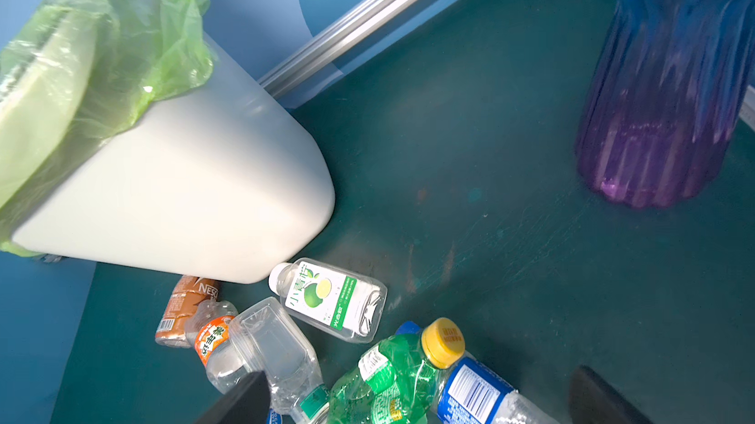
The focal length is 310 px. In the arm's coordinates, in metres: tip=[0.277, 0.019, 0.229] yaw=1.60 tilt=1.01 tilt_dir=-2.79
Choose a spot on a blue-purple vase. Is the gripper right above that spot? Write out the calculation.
Blue-purple vase: at (666, 101)
Spot straight below the gripper: (517, 378)
Error right in the picture ≈ 0.124 m
Error up in the picture ≈ 0.134 m
Picture right, in the arm's axes = (cos(yaw), sin(yaw)) = (cos(1.60), sin(1.60)) = (-0.029, 1.000)
Picture up, in the arm's axes = (-sin(yaw), cos(yaw)) = (-1.000, -0.029)
Move = error right × picture right + error up × picture up = 0.124 × (-0.029, 1.000) + 0.134 × (-1.000, -0.029) = (-0.138, 0.120) m
Goal = tip + move = (0.277, 0.019) + (-0.138, 0.120) = (0.139, 0.139) m
Distance to move = √((-0.138)² + 0.120²) = 0.183 m
Lined up (within 0.02 m)? 0.183 ≥ 0.02, so no
